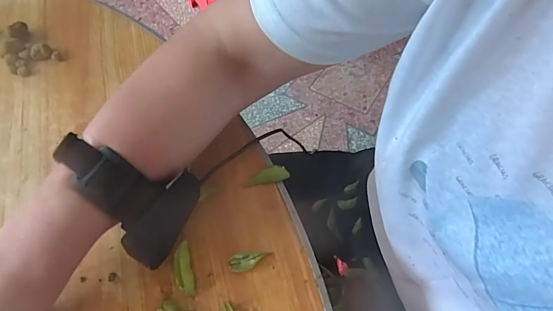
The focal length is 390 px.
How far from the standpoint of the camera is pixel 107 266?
12.24 inches

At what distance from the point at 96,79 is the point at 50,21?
4.76 inches

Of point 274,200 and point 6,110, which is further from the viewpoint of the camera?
point 6,110

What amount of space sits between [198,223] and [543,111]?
0.833 feet

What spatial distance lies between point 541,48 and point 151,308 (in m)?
0.302

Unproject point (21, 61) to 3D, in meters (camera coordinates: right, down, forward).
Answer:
(-0.279, -0.103, 0.424)

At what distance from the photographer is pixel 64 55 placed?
43.4 cm

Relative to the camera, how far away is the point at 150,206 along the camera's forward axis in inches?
11.35

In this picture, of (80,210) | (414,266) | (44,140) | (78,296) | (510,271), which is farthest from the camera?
(44,140)

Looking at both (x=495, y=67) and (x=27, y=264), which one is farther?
(x=27, y=264)

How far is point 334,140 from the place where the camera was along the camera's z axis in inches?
47.76

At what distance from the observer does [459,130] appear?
24.5 centimetres

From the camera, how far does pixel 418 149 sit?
26.7 cm

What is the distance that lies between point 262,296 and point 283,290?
0.056 ft

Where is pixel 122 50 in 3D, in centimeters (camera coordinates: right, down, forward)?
(-17.4, -11.8, 43.6)

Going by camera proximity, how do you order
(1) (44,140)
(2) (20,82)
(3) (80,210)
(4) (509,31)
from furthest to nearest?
(2) (20,82)
(1) (44,140)
(3) (80,210)
(4) (509,31)

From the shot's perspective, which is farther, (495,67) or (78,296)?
(78,296)

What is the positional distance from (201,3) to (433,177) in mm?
1353

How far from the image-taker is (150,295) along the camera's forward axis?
298 millimetres

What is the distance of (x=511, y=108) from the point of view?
0.711ft

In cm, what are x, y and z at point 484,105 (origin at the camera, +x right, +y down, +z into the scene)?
(12.2, -3.0, 22.8)

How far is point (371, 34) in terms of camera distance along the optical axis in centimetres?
26.2

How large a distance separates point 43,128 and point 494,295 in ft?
1.352
